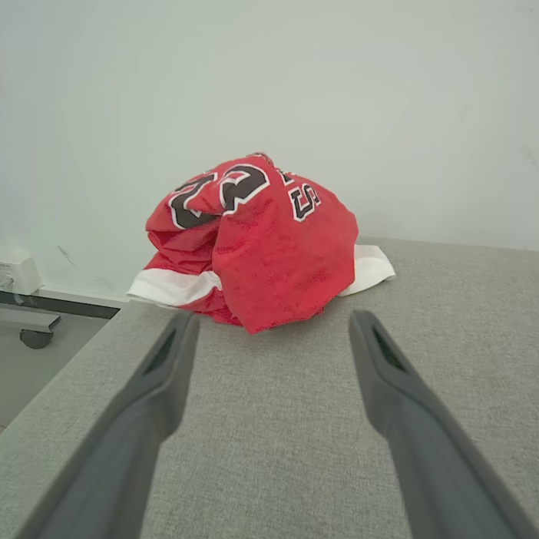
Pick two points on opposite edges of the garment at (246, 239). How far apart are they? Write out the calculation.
Physical span ~ 21.1 cm
Endpoints: (154, 212), (380, 280)
Span in pixels = sqrt((380 - 154)**2 + (280 - 212)**2) = 236 px
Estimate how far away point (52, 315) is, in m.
0.888
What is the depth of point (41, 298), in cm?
95.6
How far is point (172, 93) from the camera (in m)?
0.640
